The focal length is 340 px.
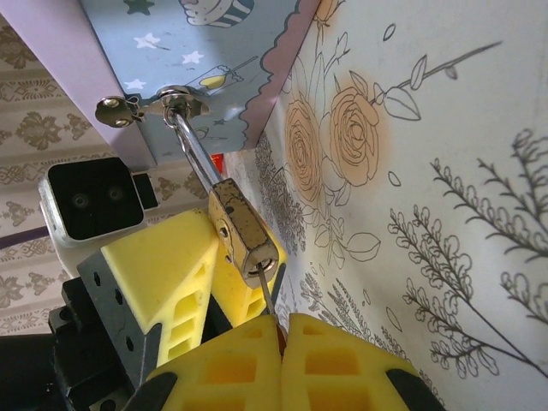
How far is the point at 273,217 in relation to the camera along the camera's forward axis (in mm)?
195

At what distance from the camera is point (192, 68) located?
108mm

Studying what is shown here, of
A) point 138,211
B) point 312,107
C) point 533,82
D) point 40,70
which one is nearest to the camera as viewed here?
point 533,82

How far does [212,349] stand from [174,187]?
64.4 cm

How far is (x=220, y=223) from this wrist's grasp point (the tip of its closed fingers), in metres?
0.038

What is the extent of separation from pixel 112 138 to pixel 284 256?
9.0 centimetres

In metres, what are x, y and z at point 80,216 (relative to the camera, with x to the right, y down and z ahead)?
(-0.100, 0.006, 0.169)

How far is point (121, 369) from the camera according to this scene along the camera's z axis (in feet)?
0.477

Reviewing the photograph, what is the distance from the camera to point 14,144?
59.8 cm

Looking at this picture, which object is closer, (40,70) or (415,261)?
(415,261)

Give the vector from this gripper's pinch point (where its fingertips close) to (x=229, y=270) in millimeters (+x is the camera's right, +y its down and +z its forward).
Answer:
(-21, -9, 43)

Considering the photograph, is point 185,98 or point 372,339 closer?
point 372,339

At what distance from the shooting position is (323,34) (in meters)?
0.093

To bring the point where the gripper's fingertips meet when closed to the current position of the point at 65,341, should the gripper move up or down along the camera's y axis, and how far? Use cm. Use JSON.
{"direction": "down", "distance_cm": 2.2}

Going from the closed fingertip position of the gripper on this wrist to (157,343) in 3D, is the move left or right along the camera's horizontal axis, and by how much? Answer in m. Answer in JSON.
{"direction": "left", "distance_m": 0.041}

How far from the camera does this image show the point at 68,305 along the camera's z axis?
0.489ft

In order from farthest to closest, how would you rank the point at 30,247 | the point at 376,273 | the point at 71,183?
the point at 30,247
the point at 71,183
the point at 376,273

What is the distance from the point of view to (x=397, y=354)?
0.285 feet

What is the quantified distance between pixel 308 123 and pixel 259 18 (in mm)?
37

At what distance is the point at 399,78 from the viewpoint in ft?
0.216

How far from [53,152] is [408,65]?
71.1cm

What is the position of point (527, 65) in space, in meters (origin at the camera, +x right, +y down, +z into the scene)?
(0.032, -0.018, 0.042)

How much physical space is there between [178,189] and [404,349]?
0.648m

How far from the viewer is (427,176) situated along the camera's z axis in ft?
0.208

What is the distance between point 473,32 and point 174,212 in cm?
68.7

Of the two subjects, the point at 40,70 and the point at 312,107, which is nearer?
the point at 312,107

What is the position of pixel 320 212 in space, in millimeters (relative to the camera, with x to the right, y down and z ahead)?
(16, 3, 121)
